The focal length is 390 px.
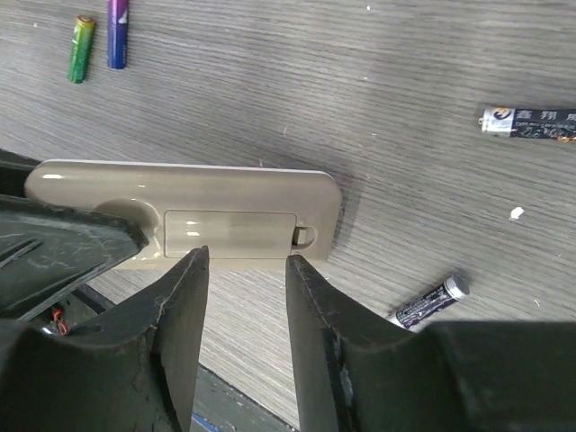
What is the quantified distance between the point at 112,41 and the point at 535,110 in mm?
210

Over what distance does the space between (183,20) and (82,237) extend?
126 millimetres

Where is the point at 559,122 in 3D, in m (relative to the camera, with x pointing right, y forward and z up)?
(0.085, 0.131, 0.030)

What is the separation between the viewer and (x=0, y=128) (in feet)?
1.10

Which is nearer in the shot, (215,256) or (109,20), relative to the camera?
(215,256)

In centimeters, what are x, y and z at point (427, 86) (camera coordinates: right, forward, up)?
(5.3, 15.3, 4.9)

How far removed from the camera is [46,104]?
28.5cm

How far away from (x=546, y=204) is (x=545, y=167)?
0.01 meters

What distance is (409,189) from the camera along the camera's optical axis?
0.17 meters

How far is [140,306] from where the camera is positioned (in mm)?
88

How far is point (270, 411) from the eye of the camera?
0.891 feet

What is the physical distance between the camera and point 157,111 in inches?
9.00

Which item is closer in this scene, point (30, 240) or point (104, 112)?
point (30, 240)

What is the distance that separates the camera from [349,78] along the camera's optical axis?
0.17m

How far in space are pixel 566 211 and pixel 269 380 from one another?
0.639ft

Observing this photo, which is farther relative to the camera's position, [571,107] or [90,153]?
[90,153]

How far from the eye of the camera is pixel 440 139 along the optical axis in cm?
15.8
